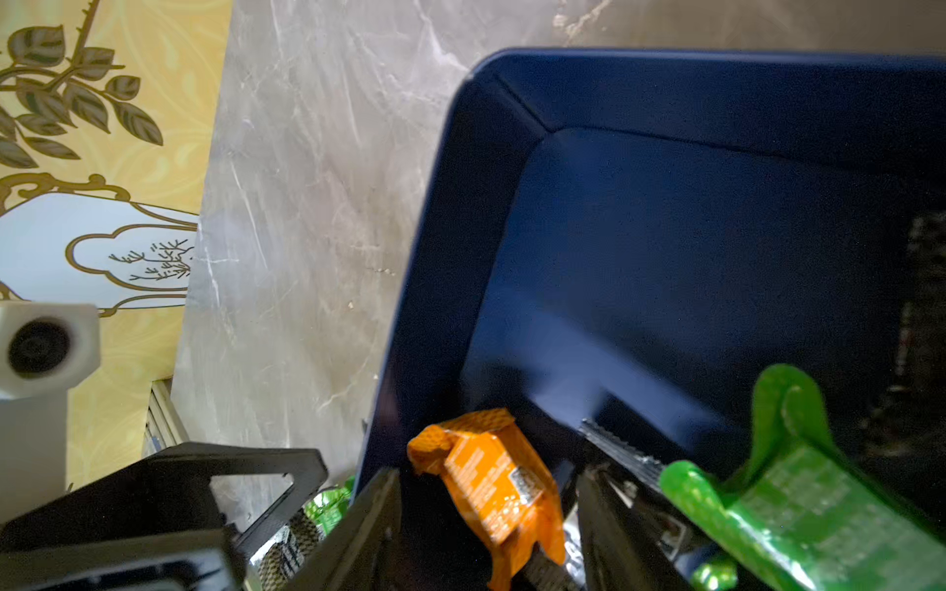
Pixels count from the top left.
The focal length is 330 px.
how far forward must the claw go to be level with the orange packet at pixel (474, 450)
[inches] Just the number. 1.6
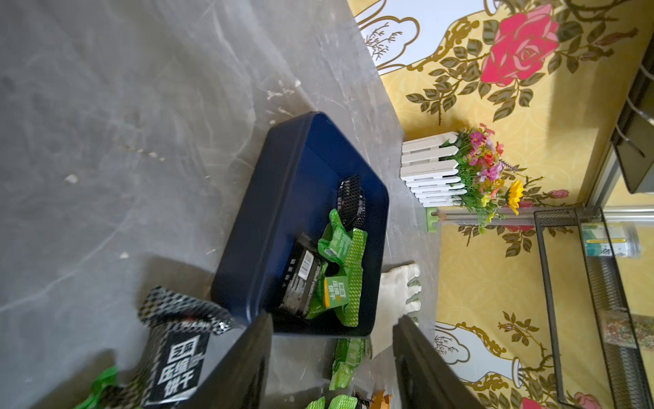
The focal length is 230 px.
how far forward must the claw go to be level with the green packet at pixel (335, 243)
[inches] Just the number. 6.7
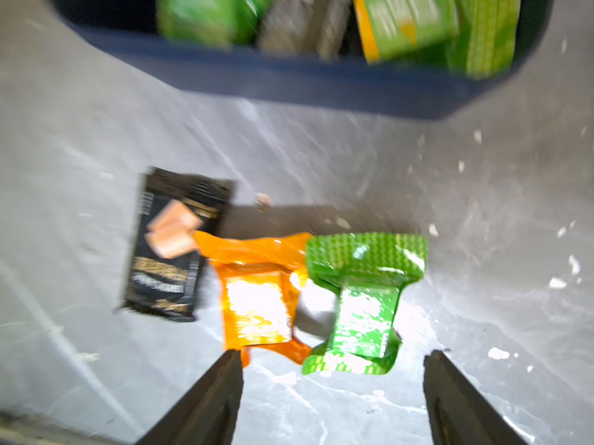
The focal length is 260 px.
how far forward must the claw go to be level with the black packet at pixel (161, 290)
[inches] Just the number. 2.2
